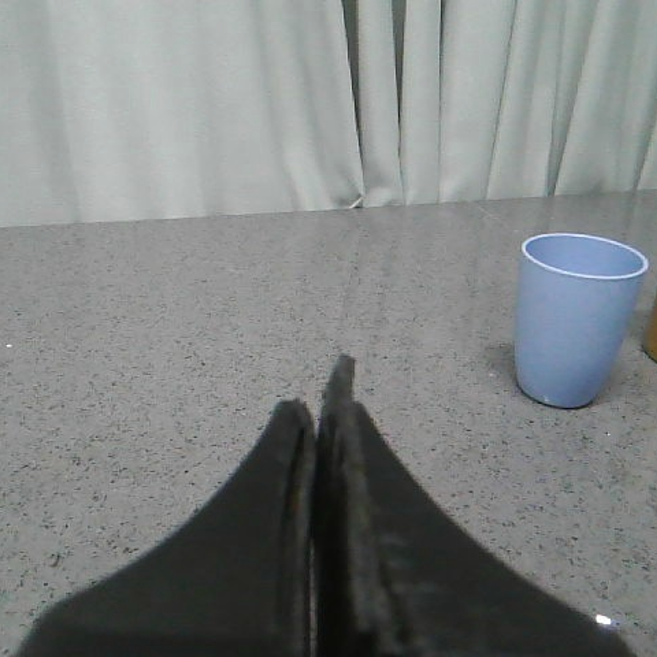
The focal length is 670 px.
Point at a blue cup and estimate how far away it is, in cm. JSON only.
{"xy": [579, 284], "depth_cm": 41.1}
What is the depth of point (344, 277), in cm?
66.1
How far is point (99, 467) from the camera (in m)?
0.397
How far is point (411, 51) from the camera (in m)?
0.796
